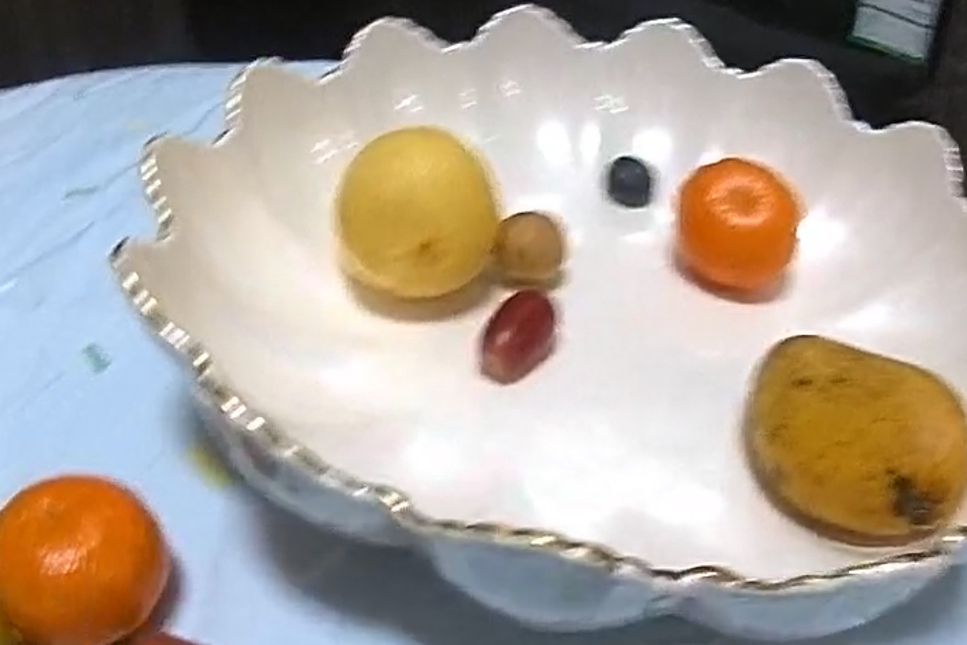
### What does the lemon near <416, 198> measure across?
I'd estimate 5.0 cm.

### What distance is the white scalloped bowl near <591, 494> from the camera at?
It's 22.0 cm away.

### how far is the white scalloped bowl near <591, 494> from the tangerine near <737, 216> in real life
~11.9 cm

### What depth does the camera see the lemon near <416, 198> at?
About 24.5 cm.

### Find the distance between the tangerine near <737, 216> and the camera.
The camera is 26.0 cm from the tangerine near <737, 216>.

